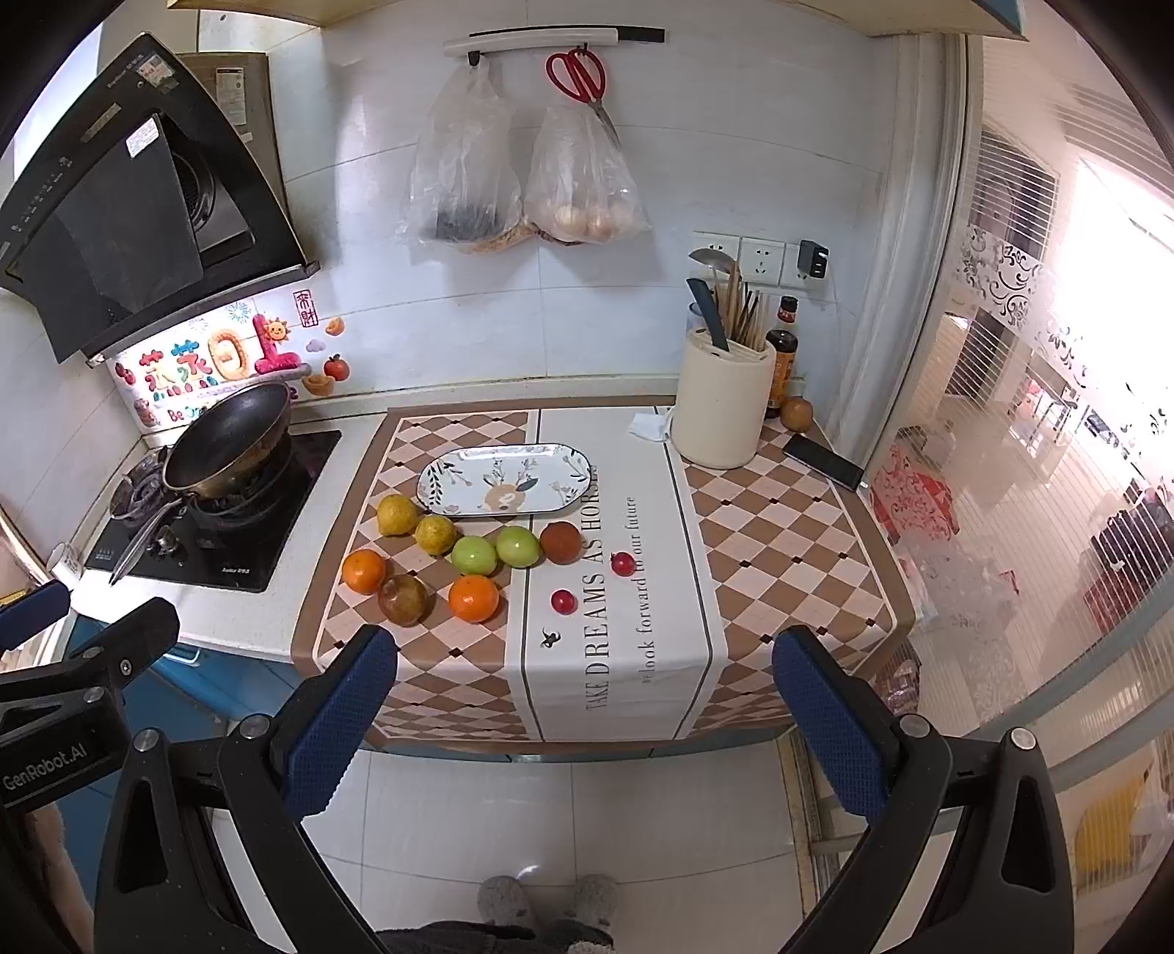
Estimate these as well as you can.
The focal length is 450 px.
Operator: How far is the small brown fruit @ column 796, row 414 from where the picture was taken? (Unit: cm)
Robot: Roughly 80.5 centimeters.
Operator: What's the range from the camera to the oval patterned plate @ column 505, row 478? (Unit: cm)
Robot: Roughly 73.4 centimeters.
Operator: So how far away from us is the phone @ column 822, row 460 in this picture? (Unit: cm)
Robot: Roughly 75.6 centimeters from the viewpoint.
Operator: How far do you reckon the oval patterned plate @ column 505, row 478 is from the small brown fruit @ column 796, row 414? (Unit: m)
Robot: It's about 0.561 meters.
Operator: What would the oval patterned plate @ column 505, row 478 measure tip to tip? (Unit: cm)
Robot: It's 28.3 centimeters long.
